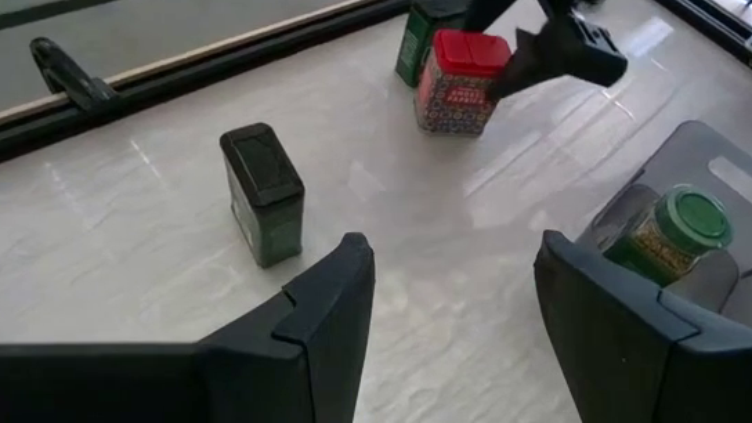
What would a ruler say the red-topped jar near x=470, y=55 is, lengthwise? Measure in mm. Reply in plain English.
The object referred to as the red-topped jar near x=470, y=55 is roughly 91 millimetres long.

I'm curious how wide the red-topped jar near x=470, y=55 is. Measure in mm. Reply in plain English.
To fit around the red-topped jar near x=470, y=55, the fingers should spread 55 millimetres.

The dark box near x=264, y=181 from the green-lidded jar near x=682, y=228, distance? Measure in mm. Reply in plain English.
Taking depth into account, the dark box near x=264, y=181 and the green-lidded jar near x=682, y=228 are 243 millimetres apart.

Ranking the green-lidded jar near x=682, y=228 and the red-topped jar near x=470, y=55 by distance from the camera, which comes out farther? Reply in plain English.
Between the green-lidded jar near x=682, y=228 and the red-topped jar near x=470, y=55, the more distant from the lens is the red-topped jar.

